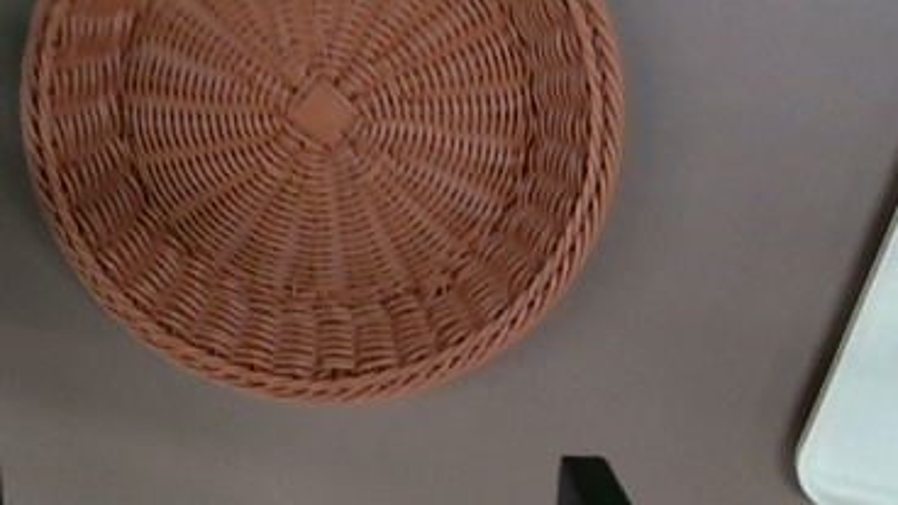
How far ahead of the fingertips is the empty basket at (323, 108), measured along the gripper's pointing direction? Roughly is fine. 35 centimeters
Are the gripper and the empty basket aligned to within 1 centimeter? No
